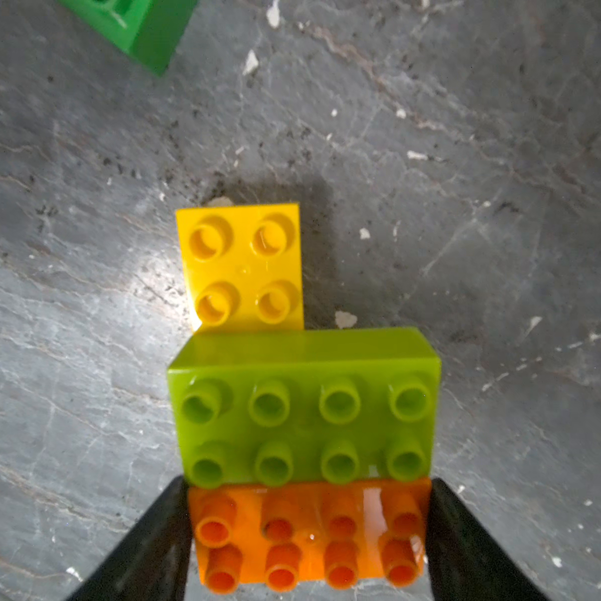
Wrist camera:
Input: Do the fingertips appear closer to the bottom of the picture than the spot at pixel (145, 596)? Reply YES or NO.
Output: NO.
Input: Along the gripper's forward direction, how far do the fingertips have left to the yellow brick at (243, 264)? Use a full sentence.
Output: Measured along the approach axis, the fingertips are short of the yellow brick at (243, 264) by 2.1 centimeters.
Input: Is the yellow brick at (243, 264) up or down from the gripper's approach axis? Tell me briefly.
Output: The gripper should go up.
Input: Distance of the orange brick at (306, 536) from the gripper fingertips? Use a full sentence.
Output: The orange brick at (306, 536) lies roughly 1.0 centimeters from the fingertips.
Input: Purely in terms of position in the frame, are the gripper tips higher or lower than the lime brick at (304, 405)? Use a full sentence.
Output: In the frame, the gripper tips appear lower than the lime brick at (304, 405).
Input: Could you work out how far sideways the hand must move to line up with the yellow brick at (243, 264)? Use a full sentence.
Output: The off-center distance of the yellow brick at (243, 264) from the gripper centerline is 1.9 centimeters to the left.
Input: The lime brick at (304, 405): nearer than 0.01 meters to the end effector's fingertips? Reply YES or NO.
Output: NO
